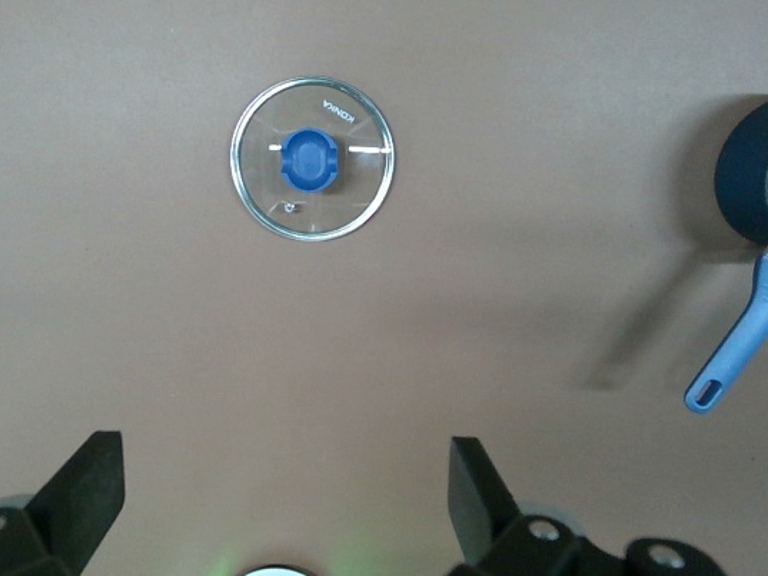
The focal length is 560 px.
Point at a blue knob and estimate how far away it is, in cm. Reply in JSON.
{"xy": [309, 149], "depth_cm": 53.4}
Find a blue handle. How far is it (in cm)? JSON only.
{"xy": [754, 325], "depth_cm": 51.1}
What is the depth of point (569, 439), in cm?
64.2
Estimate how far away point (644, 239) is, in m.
0.59
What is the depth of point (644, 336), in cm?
61.4
